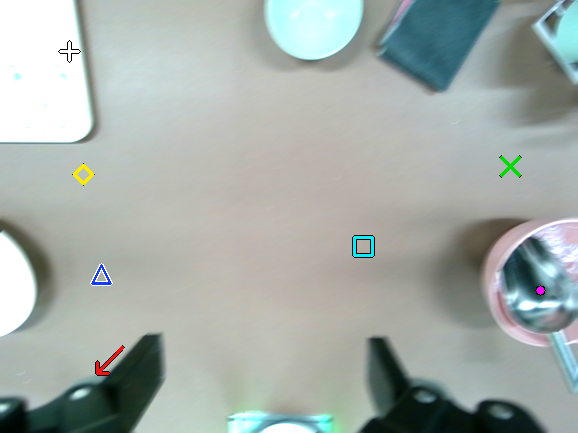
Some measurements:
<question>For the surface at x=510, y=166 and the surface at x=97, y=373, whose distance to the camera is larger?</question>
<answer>the surface at x=97, y=373</answer>
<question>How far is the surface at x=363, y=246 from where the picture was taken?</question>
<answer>58.2 centimetres</answer>
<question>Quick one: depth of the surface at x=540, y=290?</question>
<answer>52.7 centimetres</answer>
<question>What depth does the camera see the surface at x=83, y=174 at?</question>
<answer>56.0 centimetres</answer>
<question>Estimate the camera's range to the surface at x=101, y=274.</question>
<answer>60.4 centimetres</answer>
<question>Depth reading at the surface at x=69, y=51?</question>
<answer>50.9 centimetres</answer>
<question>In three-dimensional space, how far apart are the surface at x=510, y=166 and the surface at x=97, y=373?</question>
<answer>81.1 centimetres</answer>
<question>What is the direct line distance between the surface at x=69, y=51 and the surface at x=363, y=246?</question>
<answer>53.8 centimetres</answer>
